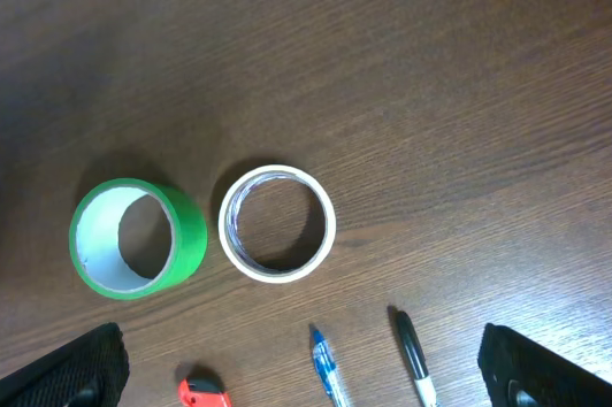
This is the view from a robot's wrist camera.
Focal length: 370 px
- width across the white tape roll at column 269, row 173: 3.6 inches
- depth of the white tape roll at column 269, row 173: 11.5 inches
